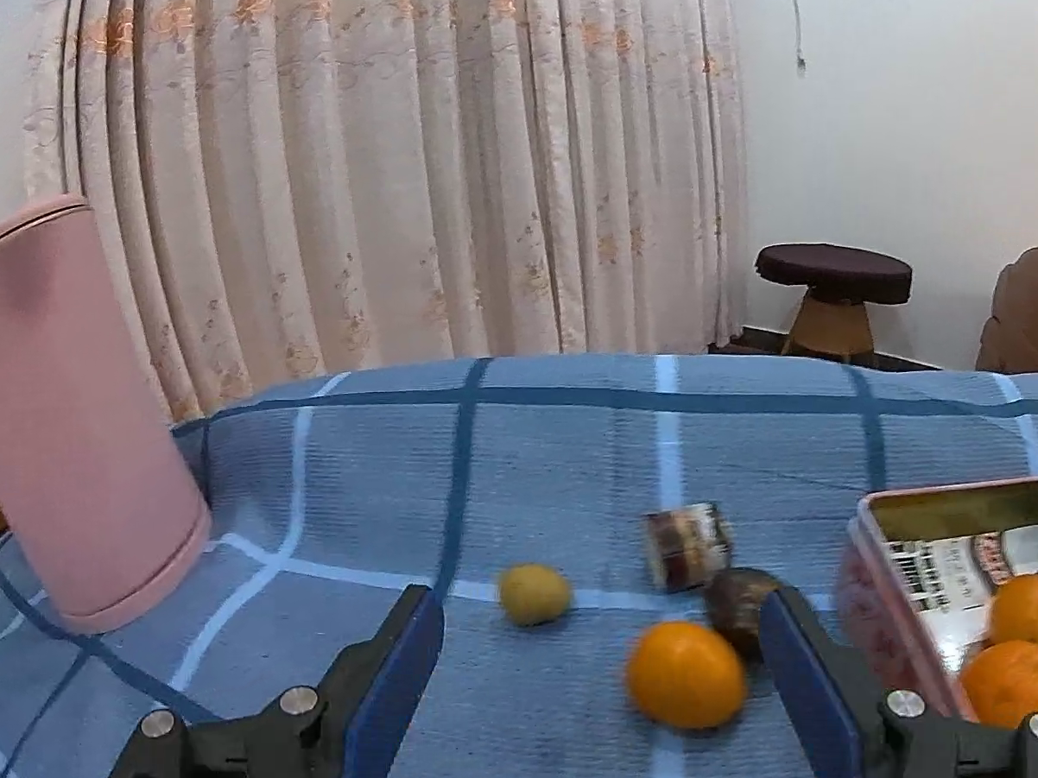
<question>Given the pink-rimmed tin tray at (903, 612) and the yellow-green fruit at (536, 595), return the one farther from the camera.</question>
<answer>yellow-green fruit</answer>
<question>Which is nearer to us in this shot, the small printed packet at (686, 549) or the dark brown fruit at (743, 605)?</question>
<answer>dark brown fruit</answer>
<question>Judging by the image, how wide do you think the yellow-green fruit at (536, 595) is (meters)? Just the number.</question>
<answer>0.030</answer>
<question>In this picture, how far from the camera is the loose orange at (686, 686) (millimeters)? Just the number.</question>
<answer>153</answer>
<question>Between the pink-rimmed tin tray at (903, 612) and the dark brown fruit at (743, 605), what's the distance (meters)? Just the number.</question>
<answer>0.056</answer>
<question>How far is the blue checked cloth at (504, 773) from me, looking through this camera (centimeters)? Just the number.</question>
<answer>15.1</answer>
